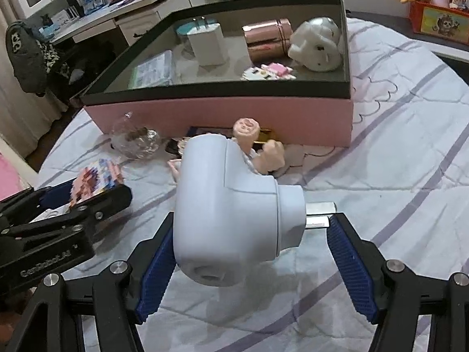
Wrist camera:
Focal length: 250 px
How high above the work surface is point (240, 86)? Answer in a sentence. It's 5.2 centimetres up.
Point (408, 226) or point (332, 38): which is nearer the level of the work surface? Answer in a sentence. Point (408, 226) is lower.
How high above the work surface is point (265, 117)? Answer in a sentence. Its height is 2.5 centimetres.
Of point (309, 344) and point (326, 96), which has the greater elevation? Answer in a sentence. It's point (326, 96).
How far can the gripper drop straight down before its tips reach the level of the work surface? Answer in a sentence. The tips are 2.9 centimetres up.
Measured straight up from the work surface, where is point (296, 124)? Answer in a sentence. It's 1.9 centimetres up.
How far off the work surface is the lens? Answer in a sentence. The camera is at 14.9 centimetres.
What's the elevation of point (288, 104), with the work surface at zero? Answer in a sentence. Its height is 3.8 centimetres.
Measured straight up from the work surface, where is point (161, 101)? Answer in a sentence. It's 4.3 centimetres up.
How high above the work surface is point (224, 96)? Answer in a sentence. It's 4.4 centimetres up.
